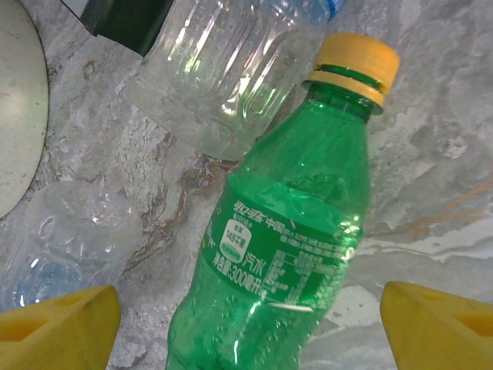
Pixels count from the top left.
### How far should you strafe to line up with the yellow cap? Round it.
right by 0.04m

### How far ahead of the fingertips is the yellow cap, measured along the gripper's pointing direction? Round it.
0.04m

### up/down in my cam frame to face the yellow cap
up

